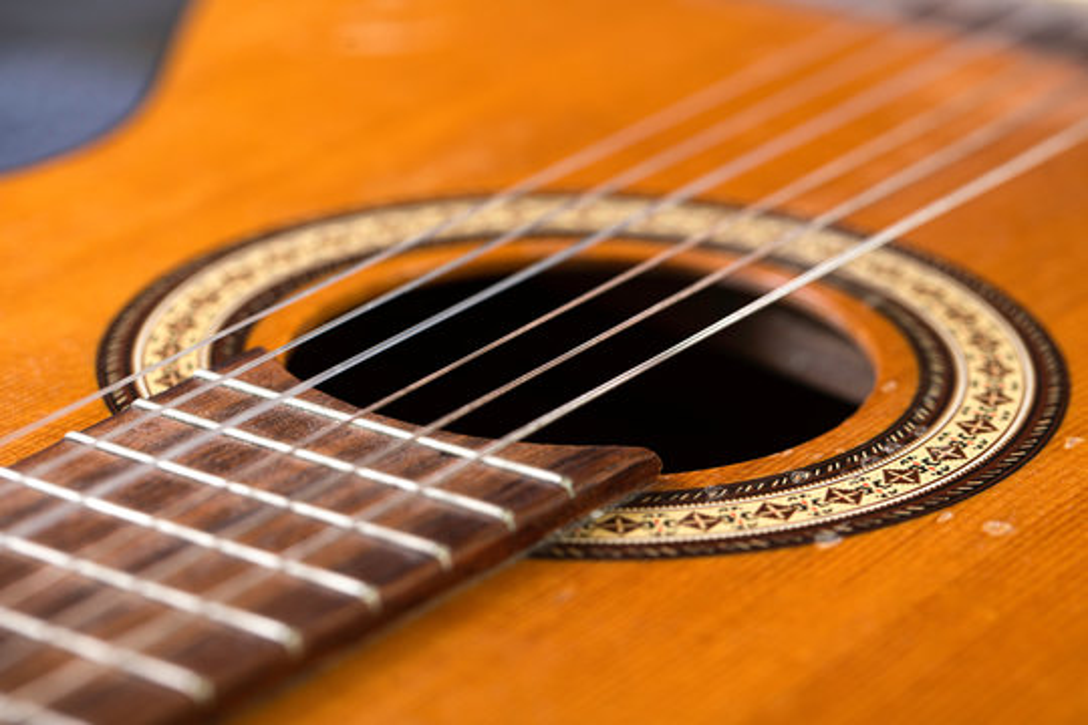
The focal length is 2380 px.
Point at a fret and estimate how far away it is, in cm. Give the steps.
Location: (275, 498)
Edges: (69, 433), (448, 554)
Size in pixels = sqrt((448 - 69)**2 + (554 - 433)**2) = 398 px
True size ~ 4.8 cm
Depth = focal length * true size / size in pixels = 2380 * 4.8 / 398 = 28.7 cm
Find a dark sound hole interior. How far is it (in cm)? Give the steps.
Location: (651, 407)
Edges: (301, 347), (869, 387)
Size in pixels = sqrt((869 - 301)**2 + (387 - 347)**2) = 569 px
True size ~ 9.0 cm
Depth = focal length * true size / size in pixels = 2380 * 9.0 / 569 = 37.6 cm
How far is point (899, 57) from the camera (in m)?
0.455
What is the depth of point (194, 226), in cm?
37.9
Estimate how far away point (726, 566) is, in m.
0.296
